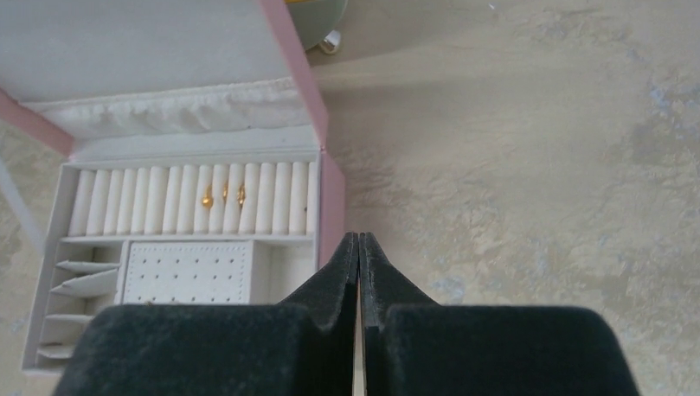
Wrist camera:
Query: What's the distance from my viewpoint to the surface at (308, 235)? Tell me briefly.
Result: Depth: 10.7 inches.
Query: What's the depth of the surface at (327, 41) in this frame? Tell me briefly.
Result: Roughly 14.8 inches.
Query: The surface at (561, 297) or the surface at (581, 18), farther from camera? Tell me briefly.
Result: The surface at (581, 18).
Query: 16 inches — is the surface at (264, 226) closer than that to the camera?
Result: Yes
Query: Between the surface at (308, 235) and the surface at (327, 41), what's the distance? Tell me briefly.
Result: 8.3 inches
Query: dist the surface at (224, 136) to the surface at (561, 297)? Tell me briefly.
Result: Somewhere around 11.8 inches.
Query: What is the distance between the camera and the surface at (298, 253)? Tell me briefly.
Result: Roughly 12.0 inches.
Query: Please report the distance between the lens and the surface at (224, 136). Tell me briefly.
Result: Maybe 11.6 inches.
